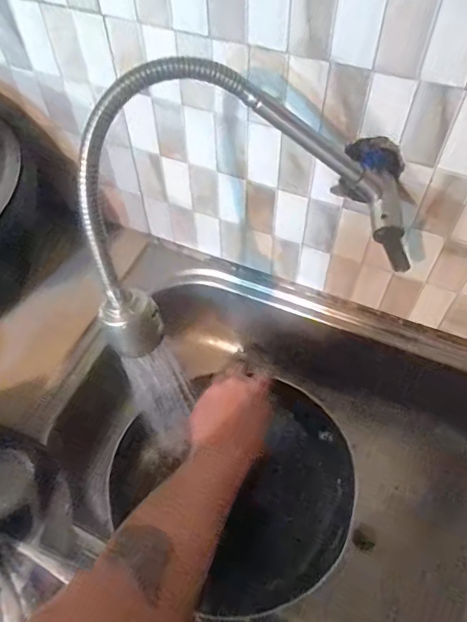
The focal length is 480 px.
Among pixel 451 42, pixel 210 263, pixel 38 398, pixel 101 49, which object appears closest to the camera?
pixel 451 42

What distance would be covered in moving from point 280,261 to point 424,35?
0.316m

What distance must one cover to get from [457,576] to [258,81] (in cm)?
60.7

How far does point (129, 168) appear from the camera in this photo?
0.616 m

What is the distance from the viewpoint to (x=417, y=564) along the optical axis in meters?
0.607

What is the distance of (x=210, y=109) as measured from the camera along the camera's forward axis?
49.8cm

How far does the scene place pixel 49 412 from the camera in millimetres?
578

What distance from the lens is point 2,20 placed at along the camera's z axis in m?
0.511

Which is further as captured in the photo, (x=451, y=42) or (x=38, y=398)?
(x=38, y=398)

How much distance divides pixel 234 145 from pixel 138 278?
24.5 centimetres

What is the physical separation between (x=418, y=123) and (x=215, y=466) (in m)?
0.347

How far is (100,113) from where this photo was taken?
1.100 feet

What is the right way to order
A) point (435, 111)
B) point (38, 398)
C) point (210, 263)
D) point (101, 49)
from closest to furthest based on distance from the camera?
point (435, 111), point (101, 49), point (38, 398), point (210, 263)

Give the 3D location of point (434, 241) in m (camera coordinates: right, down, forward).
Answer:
(0.211, -0.073, 0.504)

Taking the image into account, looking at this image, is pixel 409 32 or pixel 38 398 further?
pixel 38 398

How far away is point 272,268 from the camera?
0.648m

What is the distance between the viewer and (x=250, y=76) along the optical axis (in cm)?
44.2

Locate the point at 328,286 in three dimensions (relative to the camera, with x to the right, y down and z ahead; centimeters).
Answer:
(12.5, -3.2, 62.9)

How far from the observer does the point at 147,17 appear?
440 mm

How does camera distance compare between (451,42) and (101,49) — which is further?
(101,49)

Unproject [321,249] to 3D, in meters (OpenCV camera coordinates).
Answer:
(0.106, -0.074, 0.581)

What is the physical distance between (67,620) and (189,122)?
0.456 metres

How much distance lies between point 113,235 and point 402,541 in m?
0.580
